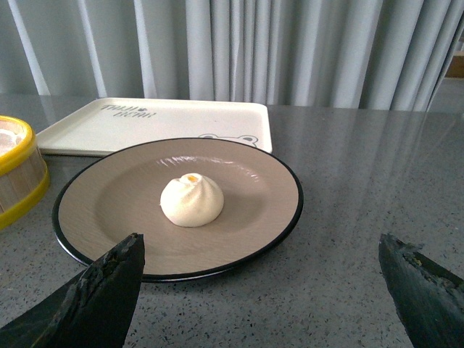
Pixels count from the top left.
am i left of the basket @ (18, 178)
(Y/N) N
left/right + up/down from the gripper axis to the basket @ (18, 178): 9.2 inches left and 3.3 inches down
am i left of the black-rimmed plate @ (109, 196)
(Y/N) N
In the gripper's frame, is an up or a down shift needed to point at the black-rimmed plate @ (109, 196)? down
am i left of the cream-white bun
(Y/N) N
